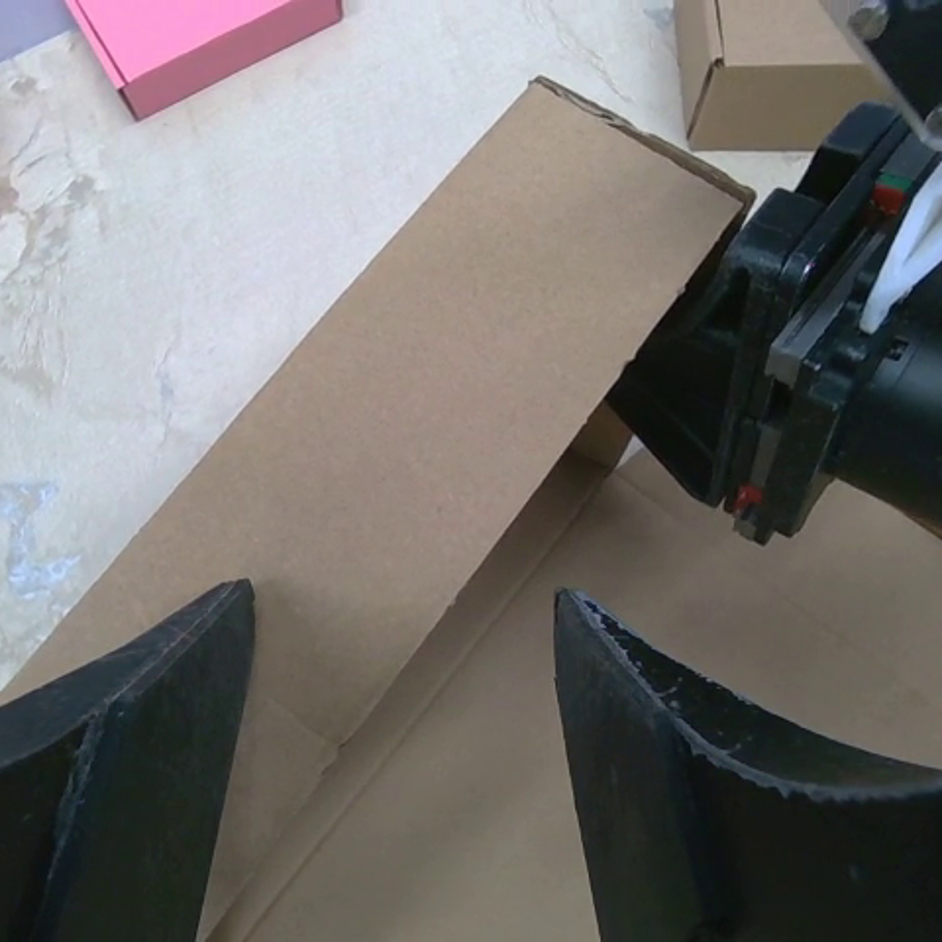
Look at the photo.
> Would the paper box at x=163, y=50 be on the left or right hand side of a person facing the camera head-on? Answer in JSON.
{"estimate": "right"}
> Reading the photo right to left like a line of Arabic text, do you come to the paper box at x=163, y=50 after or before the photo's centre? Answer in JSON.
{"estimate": "after"}
